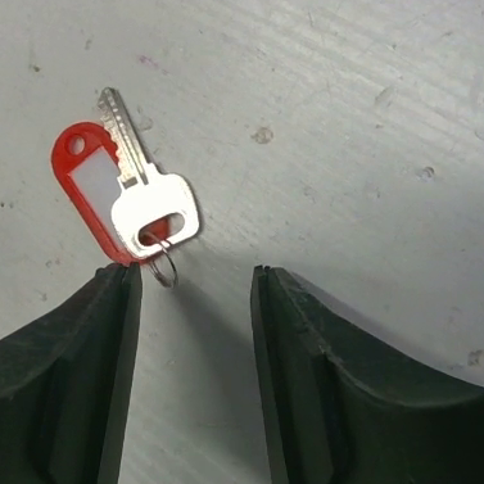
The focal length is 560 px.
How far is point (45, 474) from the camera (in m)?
0.065
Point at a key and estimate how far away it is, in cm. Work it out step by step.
Location: (155, 193)
Endpoints: (100, 97), (169, 246)
Size in the image = √((169 − 100)² + (246 − 97)²) = 164 px
Actual size ≈ 5.1 cm
Depth = focal length × actual size / size in the image = 560 × 5.1 / 164 = 17.4 cm
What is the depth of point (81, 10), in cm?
17.5
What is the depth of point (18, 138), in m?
0.185
